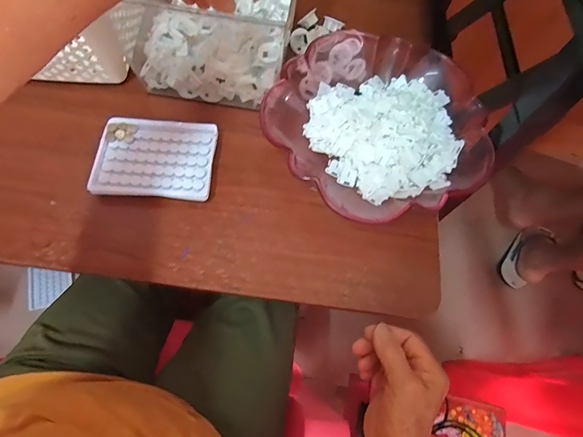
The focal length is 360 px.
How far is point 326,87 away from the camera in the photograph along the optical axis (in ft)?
1.516

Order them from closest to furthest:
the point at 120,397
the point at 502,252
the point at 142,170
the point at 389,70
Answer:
1. the point at 120,397
2. the point at 142,170
3. the point at 389,70
4. the point at 502,252

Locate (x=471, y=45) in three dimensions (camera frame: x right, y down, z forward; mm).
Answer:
(271, -261, 544)

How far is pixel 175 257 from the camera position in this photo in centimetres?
39.2

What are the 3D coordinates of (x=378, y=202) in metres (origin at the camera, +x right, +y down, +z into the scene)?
(0.096, -0.018, 0.398)

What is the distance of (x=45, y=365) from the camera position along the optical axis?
42.5 cm

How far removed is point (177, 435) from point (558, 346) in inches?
33.26

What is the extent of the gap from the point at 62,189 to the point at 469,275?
0.986 metres

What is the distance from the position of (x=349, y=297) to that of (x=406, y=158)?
0.171 m

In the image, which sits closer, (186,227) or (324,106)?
(186,227)

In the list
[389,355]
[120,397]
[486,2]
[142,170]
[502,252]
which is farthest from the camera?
[502,252]

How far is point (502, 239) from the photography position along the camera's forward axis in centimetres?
99.4

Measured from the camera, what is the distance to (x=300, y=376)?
82.8cm

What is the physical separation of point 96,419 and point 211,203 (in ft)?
0.770

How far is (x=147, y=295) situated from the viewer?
526 mm

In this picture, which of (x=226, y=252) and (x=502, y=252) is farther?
(x=502, y=252)

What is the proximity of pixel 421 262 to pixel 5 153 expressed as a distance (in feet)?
1.639

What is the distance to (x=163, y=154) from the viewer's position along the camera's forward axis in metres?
0.420

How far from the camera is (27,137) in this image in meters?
0.432

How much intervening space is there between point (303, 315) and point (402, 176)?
54.4 cm

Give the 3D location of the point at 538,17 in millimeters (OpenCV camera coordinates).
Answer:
(330, -269, 482)

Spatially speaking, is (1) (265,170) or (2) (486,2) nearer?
(1) (265,170)

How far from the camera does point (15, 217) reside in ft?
1.296
